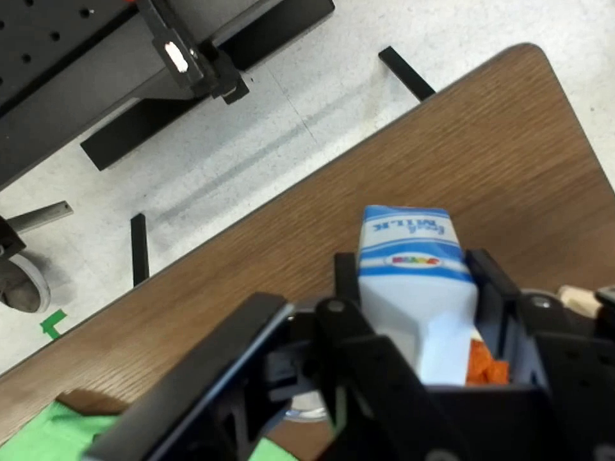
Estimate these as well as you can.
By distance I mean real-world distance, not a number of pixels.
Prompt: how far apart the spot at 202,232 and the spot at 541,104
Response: 940 millimeters

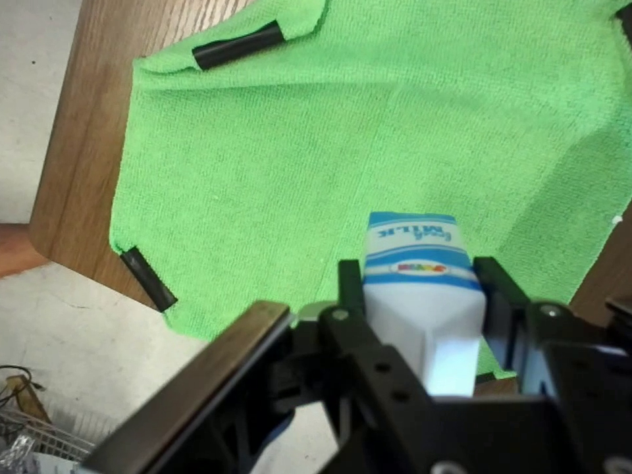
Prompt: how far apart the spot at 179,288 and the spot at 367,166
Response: 155 millimeters

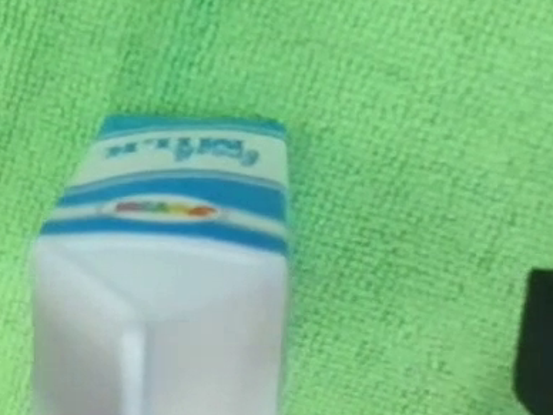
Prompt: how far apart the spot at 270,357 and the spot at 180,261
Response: 23 millimeters

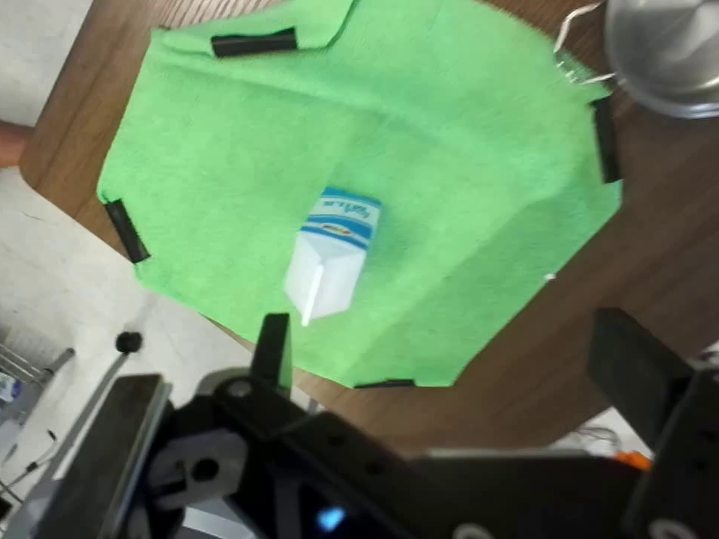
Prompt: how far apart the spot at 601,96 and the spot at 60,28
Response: 1039 millimeters

